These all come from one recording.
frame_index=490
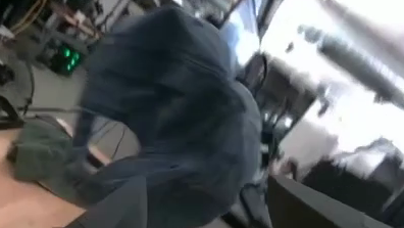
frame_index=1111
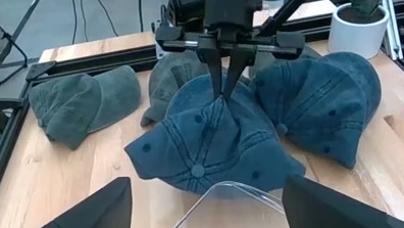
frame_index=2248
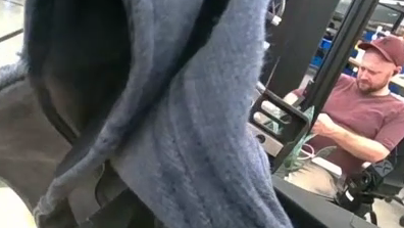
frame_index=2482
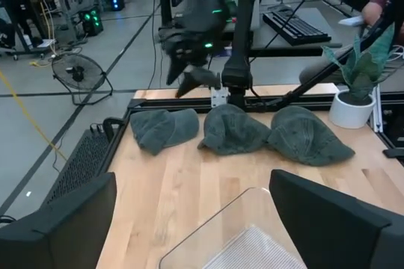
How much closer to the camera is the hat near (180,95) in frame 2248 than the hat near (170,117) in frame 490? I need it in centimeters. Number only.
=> 18.6
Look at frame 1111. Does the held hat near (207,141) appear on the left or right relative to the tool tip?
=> right
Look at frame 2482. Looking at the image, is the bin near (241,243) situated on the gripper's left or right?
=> right
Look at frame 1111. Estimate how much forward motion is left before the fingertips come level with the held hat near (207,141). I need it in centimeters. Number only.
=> 27.5
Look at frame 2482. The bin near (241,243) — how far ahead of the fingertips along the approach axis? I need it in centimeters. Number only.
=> 27.4
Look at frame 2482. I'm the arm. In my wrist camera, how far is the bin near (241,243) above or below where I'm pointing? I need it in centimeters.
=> down 29.9
